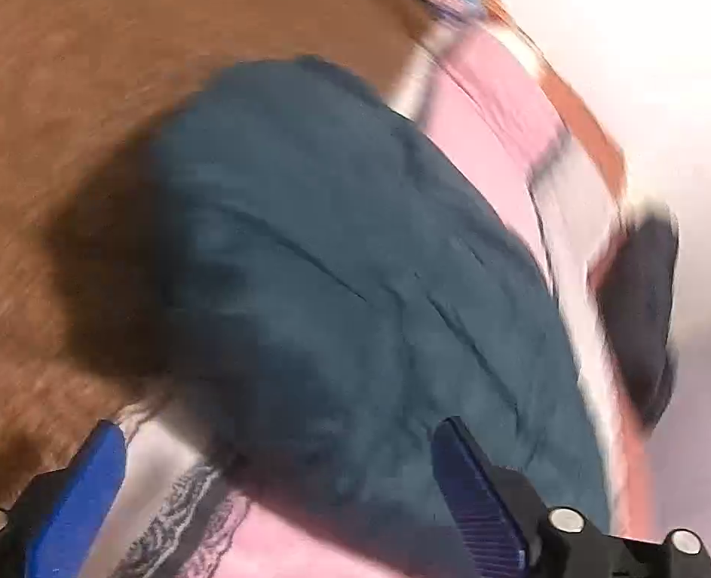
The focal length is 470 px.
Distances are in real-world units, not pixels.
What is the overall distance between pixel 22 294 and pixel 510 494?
173 millimetres

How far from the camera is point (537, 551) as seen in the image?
7.0 centimetres

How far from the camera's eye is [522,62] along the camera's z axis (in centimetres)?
115.2

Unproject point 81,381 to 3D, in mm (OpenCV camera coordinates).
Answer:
(-102, 35, 151)

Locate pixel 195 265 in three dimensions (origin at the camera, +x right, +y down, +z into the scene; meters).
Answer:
(-0.057, -0.009, 0.161)

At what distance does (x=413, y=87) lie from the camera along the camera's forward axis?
0.664 meters

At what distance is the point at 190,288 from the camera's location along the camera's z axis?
6.38 inches

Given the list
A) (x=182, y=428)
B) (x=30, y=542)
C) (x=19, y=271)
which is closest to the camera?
(x=30, y=542)

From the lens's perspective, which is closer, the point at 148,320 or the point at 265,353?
the point at 265,353

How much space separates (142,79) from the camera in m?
0.240

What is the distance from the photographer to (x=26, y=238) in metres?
0.153

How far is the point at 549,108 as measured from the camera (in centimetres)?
112.4

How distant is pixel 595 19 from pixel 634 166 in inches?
20.80

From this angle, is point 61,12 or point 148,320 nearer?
point 148,320

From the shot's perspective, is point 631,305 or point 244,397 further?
point 631,305

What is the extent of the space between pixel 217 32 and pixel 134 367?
28.9cm

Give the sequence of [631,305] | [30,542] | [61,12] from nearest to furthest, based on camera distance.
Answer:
[30,542] < [61,12] < [631,305]

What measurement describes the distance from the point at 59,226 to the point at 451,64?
39.68 inches

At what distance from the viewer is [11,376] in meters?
0.131

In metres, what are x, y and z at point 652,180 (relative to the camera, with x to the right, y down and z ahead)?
(1.108, -0.396, 1.435)

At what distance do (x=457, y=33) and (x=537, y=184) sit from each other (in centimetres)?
41.5

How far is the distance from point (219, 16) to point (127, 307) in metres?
0.294

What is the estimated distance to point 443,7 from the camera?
3.048ft
